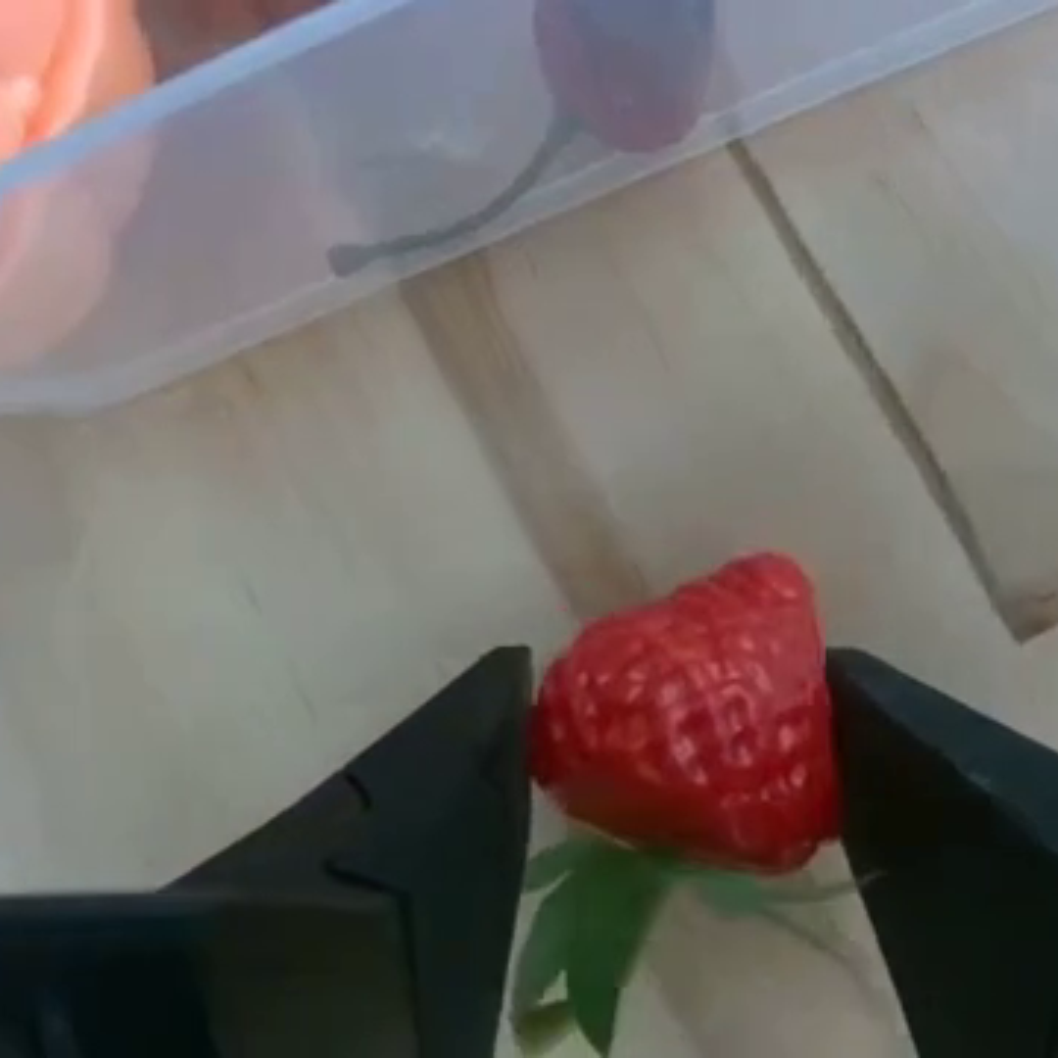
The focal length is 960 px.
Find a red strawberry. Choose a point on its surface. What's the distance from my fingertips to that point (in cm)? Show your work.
Where the fingertips would meet: pixel (705, 691), depth ≈ 10.9 cm
Red strawberry: pixel (683, 759), depth ≈ 9.2 cm
Ahead = object depth - fingertip depth = 9.2 - 10.9 = -1.7 cm
Right of the fingertips ≈ -0.4 cm
Down from the fingertips ≈ 0.4 cm
Distance = √(ahead² + right² + down²) = √((-1.7)² + (-0.4)² + 0.4²) = 1.8 cm
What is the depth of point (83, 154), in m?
0.066
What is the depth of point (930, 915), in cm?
8.1
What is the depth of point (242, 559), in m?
0.121
